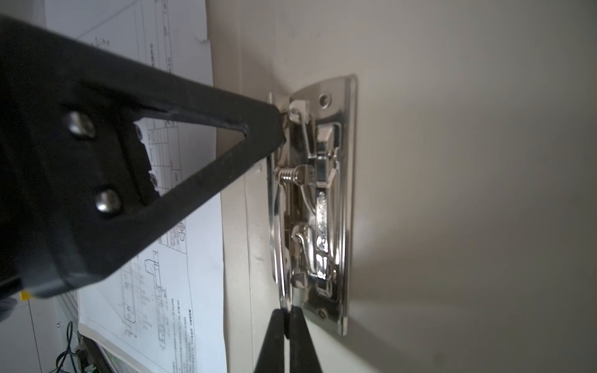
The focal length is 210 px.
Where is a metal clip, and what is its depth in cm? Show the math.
Pixel: (309, 166)
Edges: (269, 203), (351, 205)
Size in the image = sqrt((351 - 269)^2 + (205 - 203)^2) = 82 px
True size ≈ 3.7 cm
Depth = focal length * true size / size in the image = 210 * 3.7 / 82 = 9.5 cm
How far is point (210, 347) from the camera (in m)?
0.15
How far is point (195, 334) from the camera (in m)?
0.16
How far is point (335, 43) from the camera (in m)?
0.08
